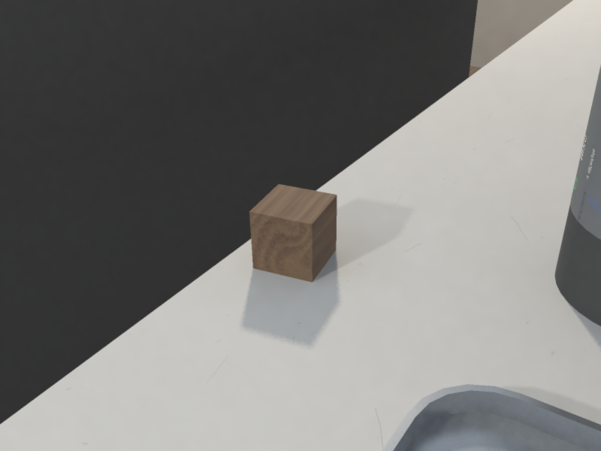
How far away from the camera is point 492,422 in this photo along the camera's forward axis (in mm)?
230

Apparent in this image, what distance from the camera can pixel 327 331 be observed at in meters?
0.281

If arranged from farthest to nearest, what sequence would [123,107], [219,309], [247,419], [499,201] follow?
[123,107], [499,201], [219,309], [247,419]

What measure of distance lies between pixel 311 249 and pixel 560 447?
0.138 m

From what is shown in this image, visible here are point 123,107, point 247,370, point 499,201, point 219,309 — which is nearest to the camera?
point 247,370

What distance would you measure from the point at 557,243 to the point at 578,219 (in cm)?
6.4

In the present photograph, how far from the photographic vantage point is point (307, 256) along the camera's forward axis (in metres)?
0.308

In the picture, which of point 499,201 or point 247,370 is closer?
point 247,370

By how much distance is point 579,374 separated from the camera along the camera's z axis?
25.5 cm

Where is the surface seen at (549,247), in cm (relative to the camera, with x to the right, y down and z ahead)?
(13.4, 1.2, 33.9)

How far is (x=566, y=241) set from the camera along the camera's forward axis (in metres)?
0.296

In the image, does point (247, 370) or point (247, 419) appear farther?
point (247, 370)

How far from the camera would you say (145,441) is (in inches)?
8.99

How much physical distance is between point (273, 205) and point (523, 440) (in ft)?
0.512

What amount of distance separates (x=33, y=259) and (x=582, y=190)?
0.415 meters

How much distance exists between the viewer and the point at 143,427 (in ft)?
0.769

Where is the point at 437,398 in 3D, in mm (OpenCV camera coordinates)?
(49, 62, 226)

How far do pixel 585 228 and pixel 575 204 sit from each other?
0.047ft

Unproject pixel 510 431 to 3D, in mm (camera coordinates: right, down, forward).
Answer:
(75, 74, 226)

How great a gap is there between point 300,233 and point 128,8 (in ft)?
1.062

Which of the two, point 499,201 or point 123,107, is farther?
point 123,107

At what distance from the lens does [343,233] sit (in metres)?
0.356

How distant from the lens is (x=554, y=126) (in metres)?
0.494
